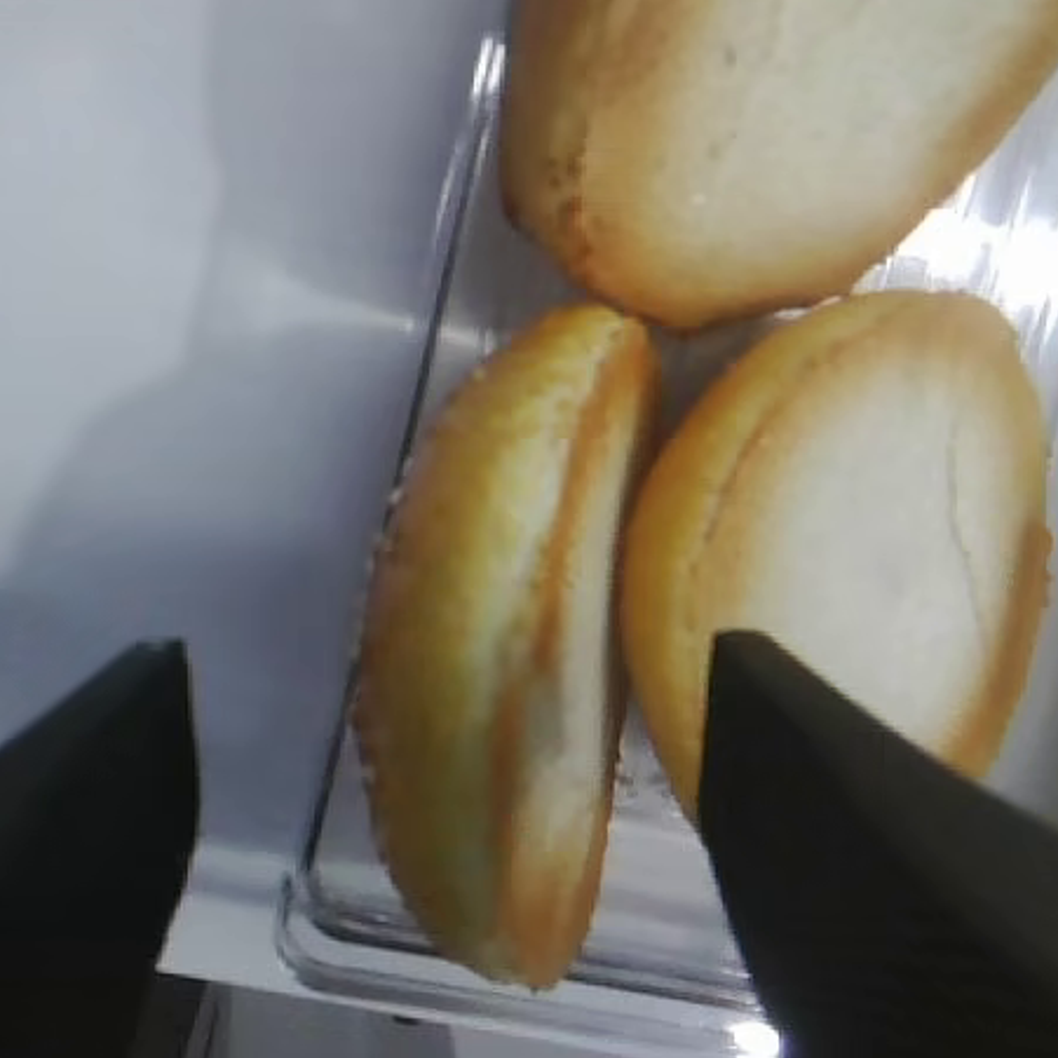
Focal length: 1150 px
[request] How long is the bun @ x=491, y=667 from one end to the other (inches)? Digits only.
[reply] 3.1
